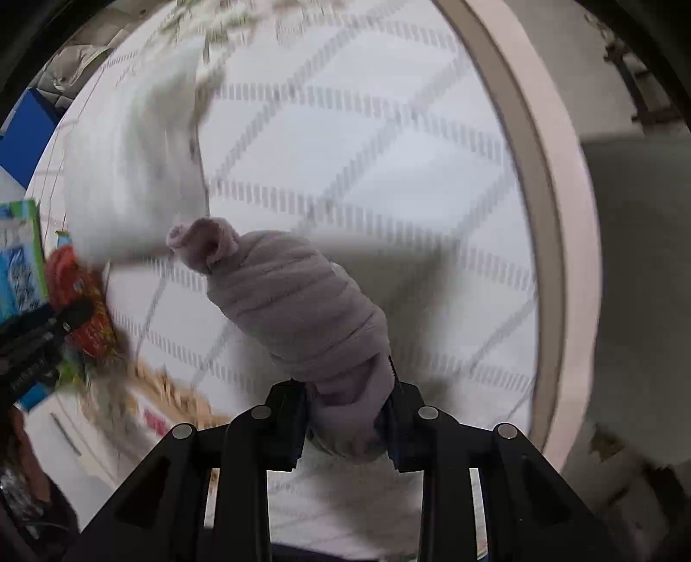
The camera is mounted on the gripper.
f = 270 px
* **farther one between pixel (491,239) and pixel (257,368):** pixel (257,368)
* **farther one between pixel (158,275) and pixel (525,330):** pixel (158,275)
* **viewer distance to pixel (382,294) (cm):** 12
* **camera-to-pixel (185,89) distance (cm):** 10
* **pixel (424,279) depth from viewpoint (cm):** 12
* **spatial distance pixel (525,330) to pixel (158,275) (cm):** 21
